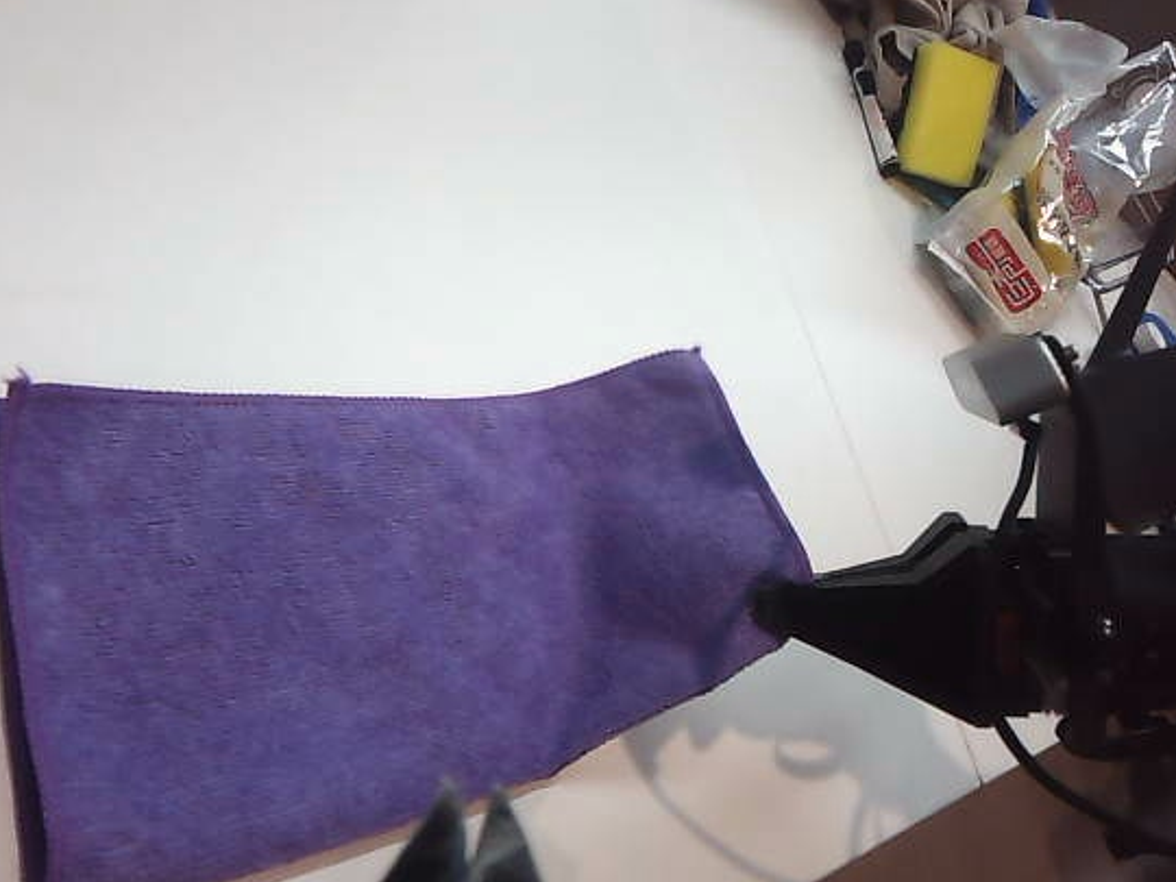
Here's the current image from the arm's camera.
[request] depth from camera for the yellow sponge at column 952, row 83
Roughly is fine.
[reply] approximately 82 cm
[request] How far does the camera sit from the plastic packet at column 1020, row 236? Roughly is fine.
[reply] approximately 77 cm
